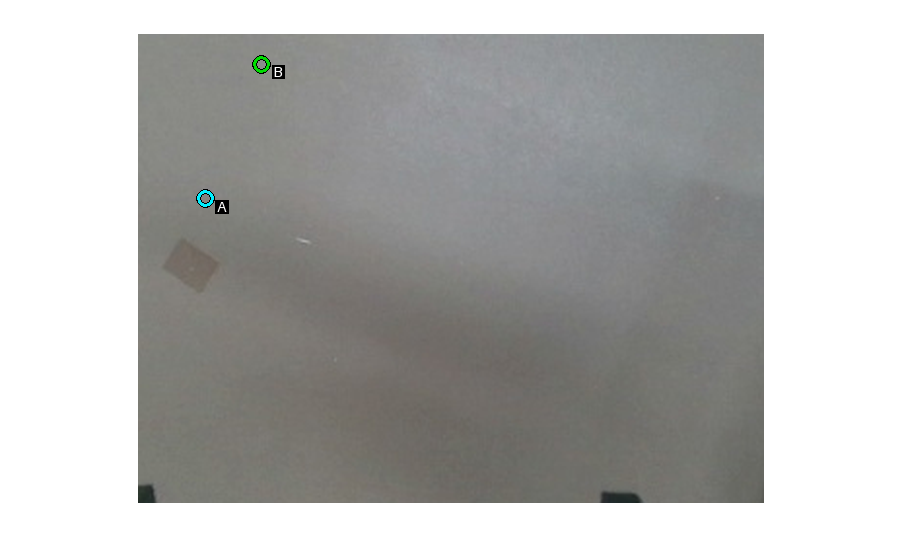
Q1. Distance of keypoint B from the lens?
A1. 45.0 cm

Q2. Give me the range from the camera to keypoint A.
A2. 46.2 cm

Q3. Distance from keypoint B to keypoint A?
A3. 9.0 cm

